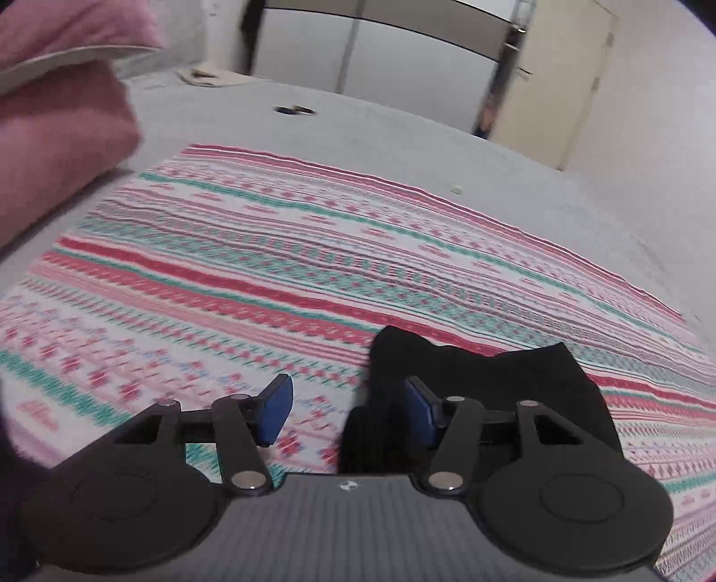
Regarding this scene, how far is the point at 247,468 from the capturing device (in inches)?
2.48

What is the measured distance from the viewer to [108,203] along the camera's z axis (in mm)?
310

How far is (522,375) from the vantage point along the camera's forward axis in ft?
0.725

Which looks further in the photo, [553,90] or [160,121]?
[553,90]

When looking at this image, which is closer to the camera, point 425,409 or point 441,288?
point 425,409

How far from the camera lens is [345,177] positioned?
481mm

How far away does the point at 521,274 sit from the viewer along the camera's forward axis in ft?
1.278

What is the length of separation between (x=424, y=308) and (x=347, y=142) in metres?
0.485

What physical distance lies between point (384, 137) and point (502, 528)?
0.826m

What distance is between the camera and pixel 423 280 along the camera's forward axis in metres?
0.328

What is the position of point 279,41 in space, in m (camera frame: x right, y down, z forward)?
(-0.430, -1.622, 1.551)

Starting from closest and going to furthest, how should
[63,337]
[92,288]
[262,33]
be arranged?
[63,337] → [92,288] → [262,33]

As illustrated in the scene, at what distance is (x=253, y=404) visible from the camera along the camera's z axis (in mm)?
99

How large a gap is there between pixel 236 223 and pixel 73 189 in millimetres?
229

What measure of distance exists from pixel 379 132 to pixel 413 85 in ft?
4.039

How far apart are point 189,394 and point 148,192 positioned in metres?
0.299

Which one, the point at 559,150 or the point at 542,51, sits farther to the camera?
the point at 559,150

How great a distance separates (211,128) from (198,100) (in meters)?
0.330

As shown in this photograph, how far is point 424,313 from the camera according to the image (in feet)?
0.952

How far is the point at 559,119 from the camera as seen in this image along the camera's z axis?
1869 mm

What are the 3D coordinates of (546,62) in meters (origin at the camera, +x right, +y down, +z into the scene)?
(1.430, -1.744, 1.598)

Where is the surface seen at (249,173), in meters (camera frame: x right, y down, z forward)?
(-0.140, -0.184, 0.432)

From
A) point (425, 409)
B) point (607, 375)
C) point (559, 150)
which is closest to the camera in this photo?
point (425, 409)
